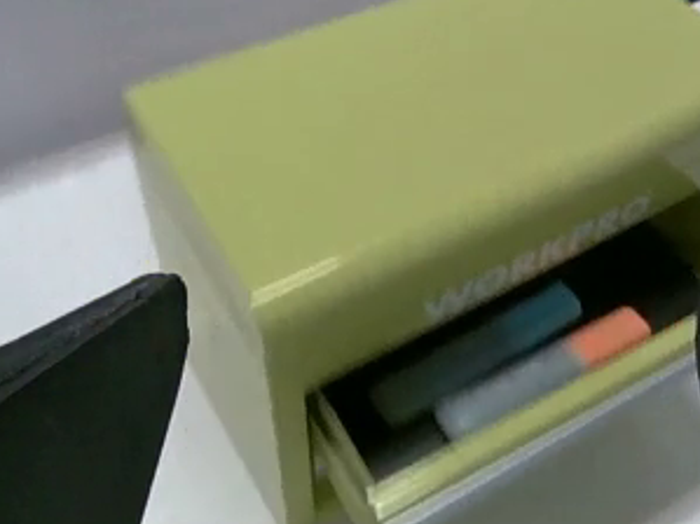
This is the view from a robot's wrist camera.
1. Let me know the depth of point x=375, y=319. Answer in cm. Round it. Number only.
38
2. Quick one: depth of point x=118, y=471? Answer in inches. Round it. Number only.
5
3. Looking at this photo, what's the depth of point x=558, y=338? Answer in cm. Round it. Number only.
47
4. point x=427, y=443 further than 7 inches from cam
yes
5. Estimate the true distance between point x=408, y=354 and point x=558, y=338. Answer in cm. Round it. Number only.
8
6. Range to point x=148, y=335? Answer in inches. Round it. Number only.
6
